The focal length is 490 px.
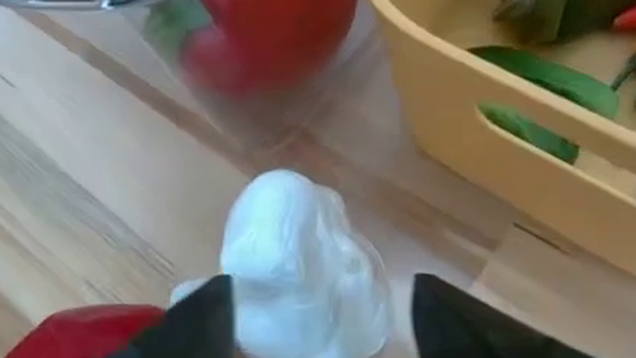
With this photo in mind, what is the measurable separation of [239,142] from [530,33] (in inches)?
4.20

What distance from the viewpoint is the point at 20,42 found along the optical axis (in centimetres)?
22.9

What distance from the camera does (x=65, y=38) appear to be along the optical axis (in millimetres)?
225

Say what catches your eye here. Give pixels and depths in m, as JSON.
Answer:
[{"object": "yellow basket", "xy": [499, 137], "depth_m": 0.120}, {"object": "white garlic", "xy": [296, 266], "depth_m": 0.116}]

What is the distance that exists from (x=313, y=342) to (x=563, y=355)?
0.227 ft

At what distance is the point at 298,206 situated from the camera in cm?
12.0

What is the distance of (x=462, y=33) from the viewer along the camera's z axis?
18.6 centimetres

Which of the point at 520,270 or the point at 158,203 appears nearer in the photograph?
the point at 520,270

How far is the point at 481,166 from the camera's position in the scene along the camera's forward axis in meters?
0.145

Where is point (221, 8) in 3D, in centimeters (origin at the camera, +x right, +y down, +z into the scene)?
(-2.8, -4.8, 14.0)

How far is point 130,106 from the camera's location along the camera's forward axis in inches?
8.04

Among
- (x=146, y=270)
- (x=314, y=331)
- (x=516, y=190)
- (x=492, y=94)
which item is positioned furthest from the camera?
(x=146, y=270)

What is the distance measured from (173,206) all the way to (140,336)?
116mm

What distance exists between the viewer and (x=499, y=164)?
0.442 ft

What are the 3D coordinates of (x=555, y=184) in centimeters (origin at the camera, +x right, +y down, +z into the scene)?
(5.8, 0.2, 12.4)

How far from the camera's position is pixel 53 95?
0.702ft

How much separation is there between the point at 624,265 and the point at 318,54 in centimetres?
11.1

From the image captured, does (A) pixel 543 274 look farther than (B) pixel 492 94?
Yes
